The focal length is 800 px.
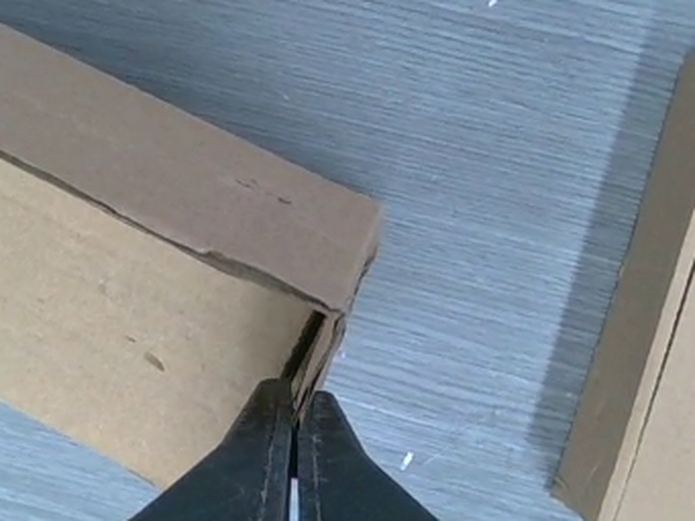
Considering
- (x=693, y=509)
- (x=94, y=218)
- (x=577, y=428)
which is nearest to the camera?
(x=94, y=218)

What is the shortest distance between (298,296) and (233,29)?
0.712 ft

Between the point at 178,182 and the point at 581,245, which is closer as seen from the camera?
the point at 178,182

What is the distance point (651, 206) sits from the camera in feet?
1.047

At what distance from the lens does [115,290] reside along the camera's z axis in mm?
152

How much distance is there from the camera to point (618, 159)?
33.3 cm

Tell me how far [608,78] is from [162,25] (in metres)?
0.184

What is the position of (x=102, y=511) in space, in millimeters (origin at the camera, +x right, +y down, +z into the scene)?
(-111, 114, 349)

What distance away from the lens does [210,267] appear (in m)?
0.148

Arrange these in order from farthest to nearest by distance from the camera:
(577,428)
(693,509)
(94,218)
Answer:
(577,428), (693,509), (94,218)

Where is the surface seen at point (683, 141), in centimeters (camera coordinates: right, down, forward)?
(12.4, -4.4, 30.3)

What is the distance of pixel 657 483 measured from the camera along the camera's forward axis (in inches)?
10.96

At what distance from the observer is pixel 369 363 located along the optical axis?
1.121 ft

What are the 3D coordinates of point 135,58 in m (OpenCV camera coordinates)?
(-0.089, -0.085, 0.335)

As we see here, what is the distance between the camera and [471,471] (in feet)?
1.128

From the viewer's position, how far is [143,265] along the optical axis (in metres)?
0.150

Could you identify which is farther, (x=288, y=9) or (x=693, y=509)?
(x=288, y=9)

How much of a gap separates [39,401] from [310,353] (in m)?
0.058

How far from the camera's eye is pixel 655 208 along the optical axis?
0.313m

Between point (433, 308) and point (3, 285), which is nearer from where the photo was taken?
point (3, 285)

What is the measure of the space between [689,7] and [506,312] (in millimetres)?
141

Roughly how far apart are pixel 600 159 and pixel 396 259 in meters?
0.092

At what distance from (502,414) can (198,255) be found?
225mm
